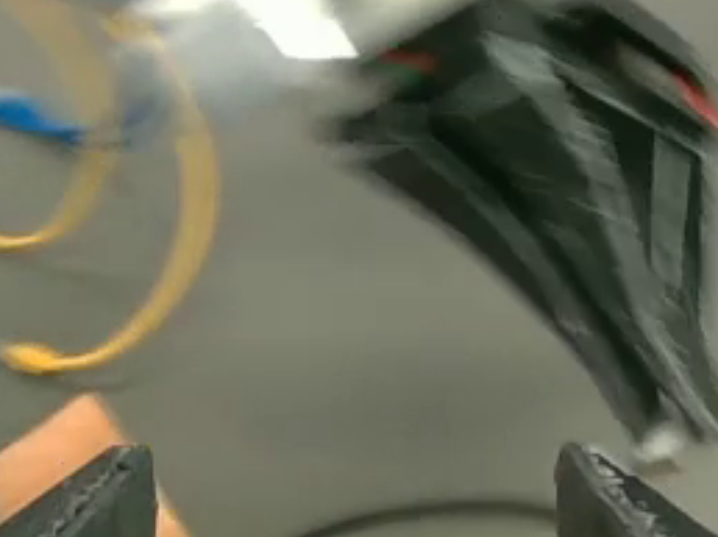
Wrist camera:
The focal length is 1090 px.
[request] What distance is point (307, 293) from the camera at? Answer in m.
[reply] 0.611
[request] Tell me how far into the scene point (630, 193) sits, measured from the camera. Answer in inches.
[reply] 11.3
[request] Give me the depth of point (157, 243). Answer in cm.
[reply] 64.4
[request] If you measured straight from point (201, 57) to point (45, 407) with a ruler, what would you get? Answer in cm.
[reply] 42.4
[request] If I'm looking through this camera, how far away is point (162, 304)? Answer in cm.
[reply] 62.2
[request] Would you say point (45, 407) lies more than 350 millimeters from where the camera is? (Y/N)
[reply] Y
